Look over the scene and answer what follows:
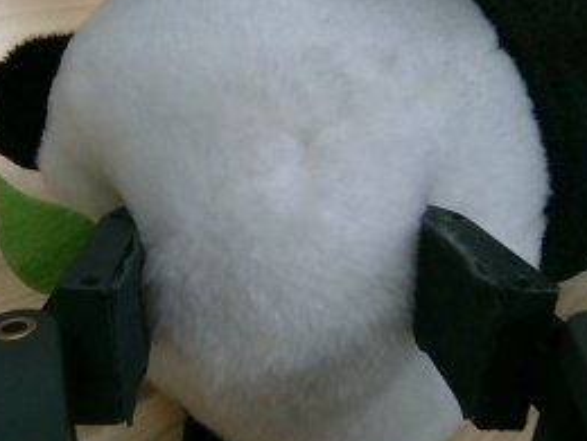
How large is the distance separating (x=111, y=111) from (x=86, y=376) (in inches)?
1.71

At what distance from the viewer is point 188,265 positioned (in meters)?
0.082

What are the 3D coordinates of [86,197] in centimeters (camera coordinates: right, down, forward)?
(-4.1, -0.5, 9.4)

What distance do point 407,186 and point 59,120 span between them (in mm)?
64

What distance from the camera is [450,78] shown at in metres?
0.098

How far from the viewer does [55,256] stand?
0.097 meters

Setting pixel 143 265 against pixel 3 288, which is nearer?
pixel 143 265

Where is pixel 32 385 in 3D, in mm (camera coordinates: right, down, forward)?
(-30, 19, 53)

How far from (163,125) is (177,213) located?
1.5 cm

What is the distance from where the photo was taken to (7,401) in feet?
0.165

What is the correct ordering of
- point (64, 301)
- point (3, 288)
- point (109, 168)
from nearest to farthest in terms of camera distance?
1. point (64, 301)
2. point (109, 168)
3. point (3, 288)

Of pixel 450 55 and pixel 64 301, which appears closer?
pixel 64 301

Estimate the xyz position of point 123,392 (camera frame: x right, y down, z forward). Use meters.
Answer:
(-0.026, 0.026, 0.071)

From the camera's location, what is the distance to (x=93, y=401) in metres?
0.070

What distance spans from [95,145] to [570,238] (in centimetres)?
10.6

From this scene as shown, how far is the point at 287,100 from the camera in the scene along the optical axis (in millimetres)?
81

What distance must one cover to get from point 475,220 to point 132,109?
6.7 centimetres

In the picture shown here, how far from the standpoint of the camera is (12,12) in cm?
23.4

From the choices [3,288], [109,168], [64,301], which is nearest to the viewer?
[64,301]

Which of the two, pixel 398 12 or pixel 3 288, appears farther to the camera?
pixel 3 288

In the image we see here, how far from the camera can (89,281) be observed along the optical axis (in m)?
0.068

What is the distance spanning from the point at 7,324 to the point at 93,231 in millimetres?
22

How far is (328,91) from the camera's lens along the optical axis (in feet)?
0.270
